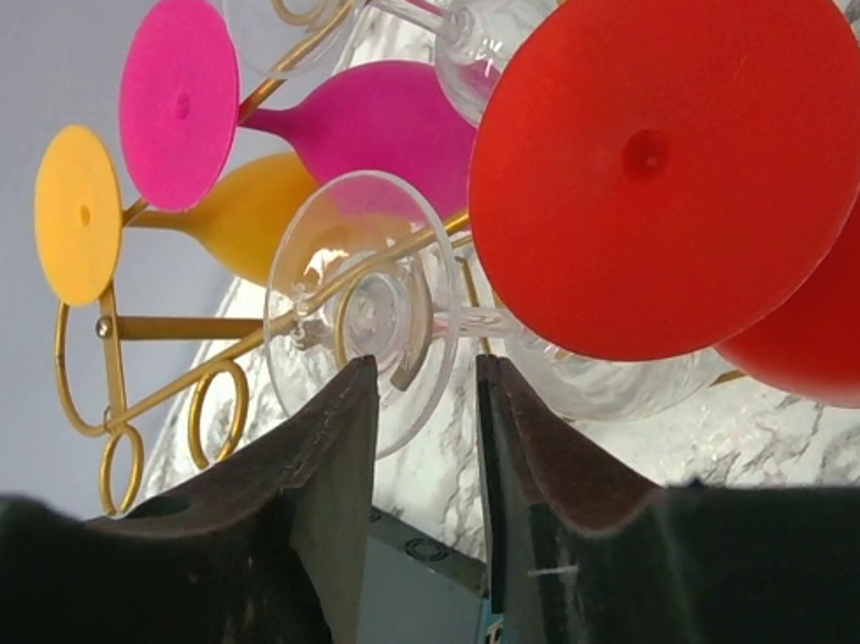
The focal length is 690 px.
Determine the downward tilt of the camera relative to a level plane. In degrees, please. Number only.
49
